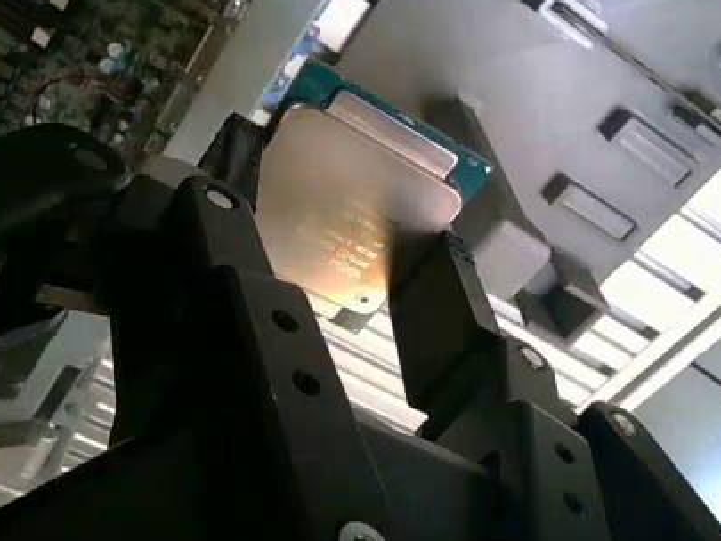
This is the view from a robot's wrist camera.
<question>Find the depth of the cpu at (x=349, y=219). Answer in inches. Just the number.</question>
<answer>5.7</answer>
